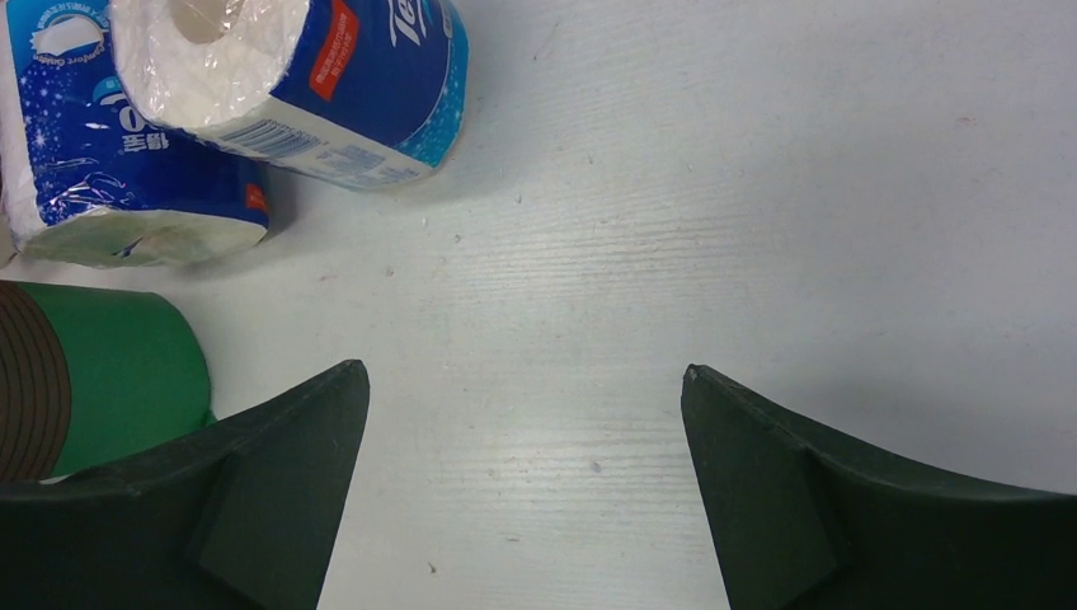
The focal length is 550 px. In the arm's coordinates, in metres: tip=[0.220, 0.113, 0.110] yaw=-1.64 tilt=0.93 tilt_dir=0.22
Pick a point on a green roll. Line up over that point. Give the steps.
Green roll: at (102, 361)
Going straight down, the gripper lands at: (613, 345)
Offset right in the picture ~ -0.254 m
Offset up in the picture ~ -0.011 m
Picture right, in the arm's axes = (cos(yaw), sin(yaw)) = (cos(-1.64), sin(-1.64)) = (-0.069, -0.998)
Picture up, in the arm's axes = (-sin(yaw), cos(yaw)) = (0.998, -0.069)
Move = offset right * picture right + offset up * picture up = -0.254 * (-0.069, -0.998) + (-0.011) * (0.998, -0.069) = (0.007, 0.254) m
New position = tip + move = (0.220, 0.113) + (0.007, 0.254) = (0.227, 0.367) m
Distance to move = sqrt(0.007**2 + 0.254**2) = 0.254 m
Lined up already (within 0.02 m)? 0.254 >= 0.02, so no
